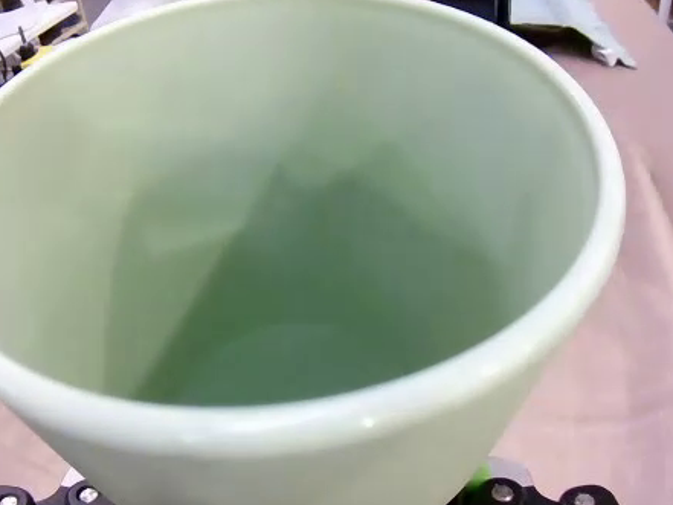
[request] From the camera, how far is the spot at (379, 159)?
[reply] 11.3 cm
[request] does the camera sit more than 27 cm from the spot at (637, 423)
[reply] no
[request] how far between the spot at (69, 298) and the spot at (377, 145)
[reply] 6.7 cm
[request] Depth estimate for the spot at (263, 119), please.
[reply] 11.2 cm
[request] What depth would a depth sensor at the camera report for the spot at (310, 11)?
[reply] 10.0 cm
[request] What depth would a depth sensor at the camera report for the spot at (446, 180)?
[reply] 10.5 cm
[request] Roughly how far is the spot at (446, 180) from the spot at (310, 11) in the actual scene?
[reply] 4.2 cm
